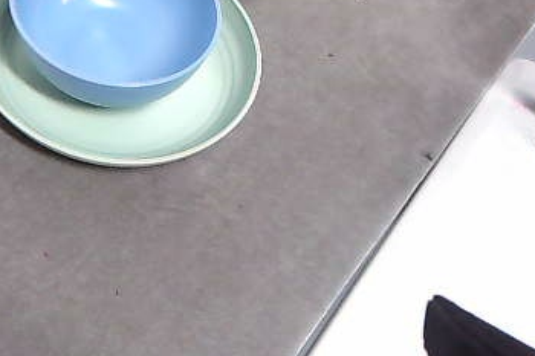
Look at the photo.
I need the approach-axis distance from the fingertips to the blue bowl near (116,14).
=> 407 mm along the approach axis.
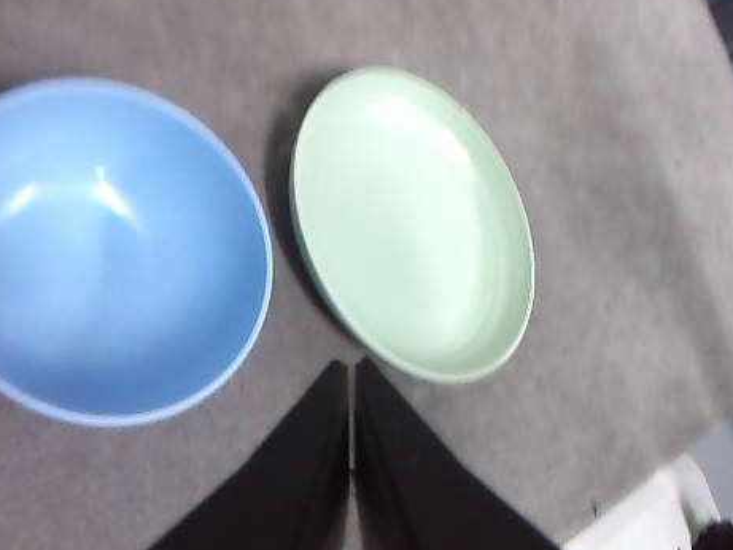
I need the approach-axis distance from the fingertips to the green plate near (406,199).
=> 334 mm along the approach axis.
